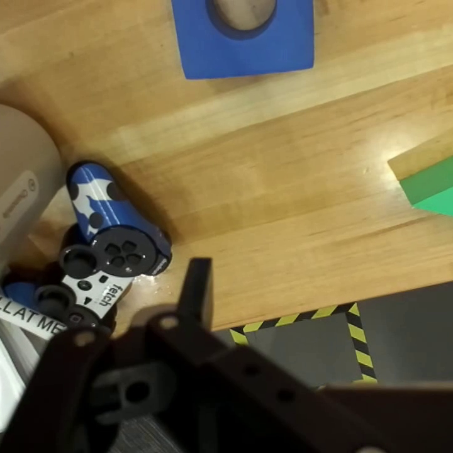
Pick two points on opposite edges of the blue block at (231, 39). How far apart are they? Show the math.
Real size ~ 7.7 cm
Endpoints: (177, 39), (314, 39)
Size in the image = 314 - 177 = 137 px
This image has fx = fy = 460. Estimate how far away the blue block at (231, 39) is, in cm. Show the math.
Distance from the camera = focal length * real size / size in the image = 460 * 7.7 / 137 = 25.9 cm
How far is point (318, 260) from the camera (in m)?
0.371
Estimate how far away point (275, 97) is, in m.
0.306
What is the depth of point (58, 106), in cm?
31.3
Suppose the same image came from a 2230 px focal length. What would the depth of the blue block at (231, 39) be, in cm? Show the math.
Distance from the camera = focal length * real size / size in the image = 2230 * 7.7 / 137 = 125.3 cm
